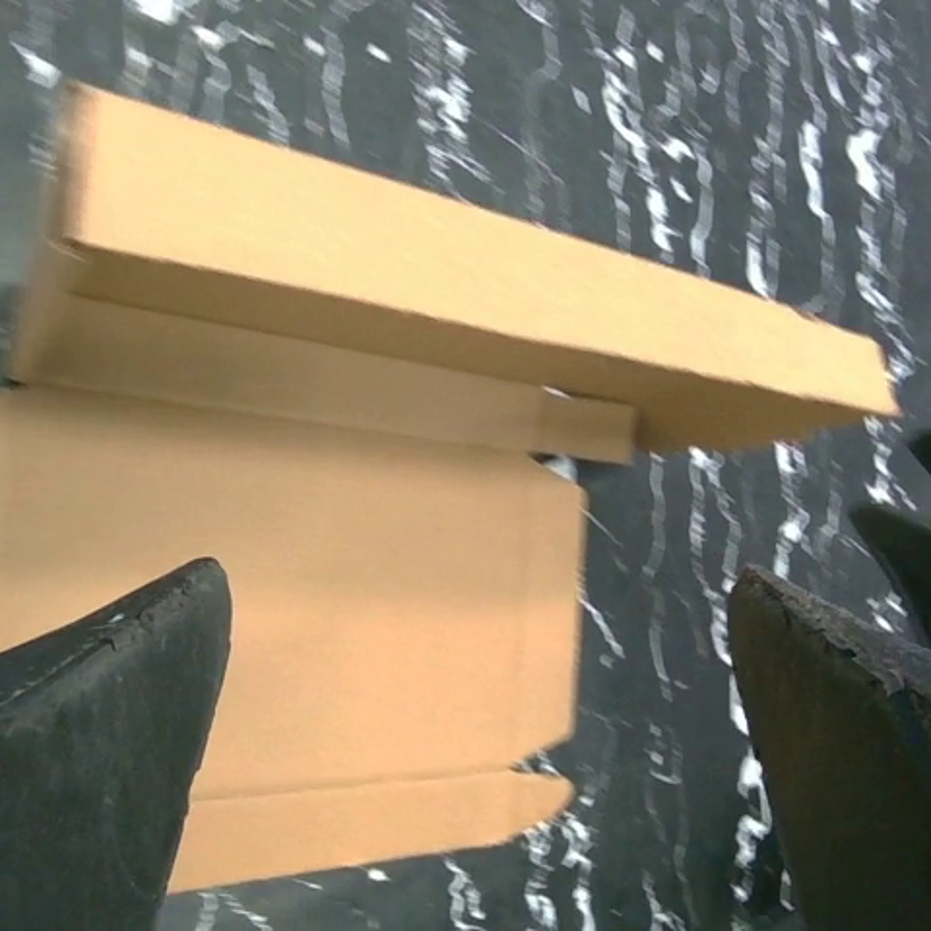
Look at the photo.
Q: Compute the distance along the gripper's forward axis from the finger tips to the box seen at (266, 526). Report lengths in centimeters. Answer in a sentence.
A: The approach depth from the fingertips to the box seen at (266, 526) is about 9.3 centimeters.
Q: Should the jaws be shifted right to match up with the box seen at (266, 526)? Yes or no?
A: no
